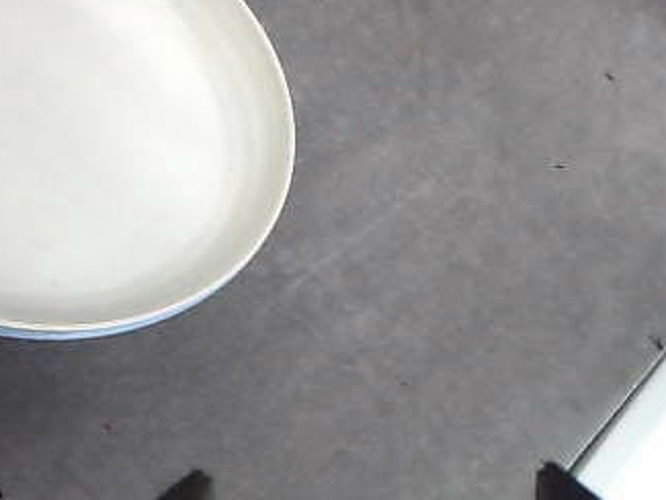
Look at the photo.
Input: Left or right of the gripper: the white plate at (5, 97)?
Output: Left for the white plate at (5, 97).
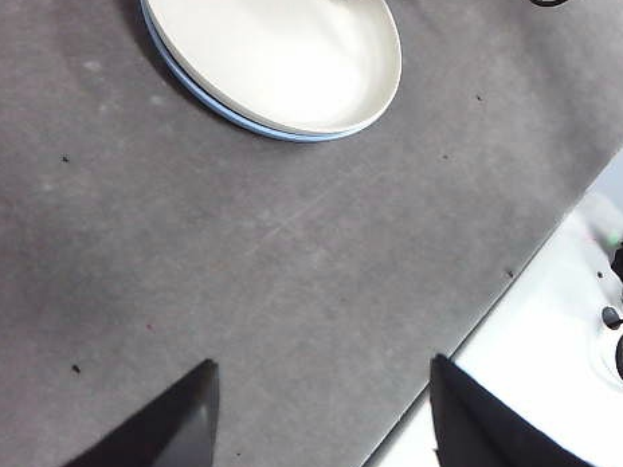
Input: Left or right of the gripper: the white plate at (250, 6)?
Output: Left for the white plate at (250, 6).
